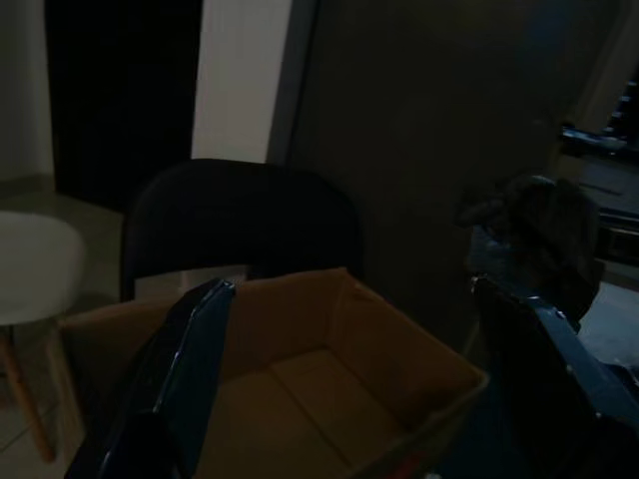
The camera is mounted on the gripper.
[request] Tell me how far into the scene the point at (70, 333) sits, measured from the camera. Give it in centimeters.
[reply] 45.6 centimeters.
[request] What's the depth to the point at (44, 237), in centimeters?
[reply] 93.4 centimeters.
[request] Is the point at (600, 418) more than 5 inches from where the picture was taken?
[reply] No.
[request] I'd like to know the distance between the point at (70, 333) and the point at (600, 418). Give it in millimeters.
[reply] 519 millimeters.
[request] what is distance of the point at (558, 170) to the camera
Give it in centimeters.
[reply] 71.9 centimeters.
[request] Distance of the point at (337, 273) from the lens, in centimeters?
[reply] 72.6 centimeters.
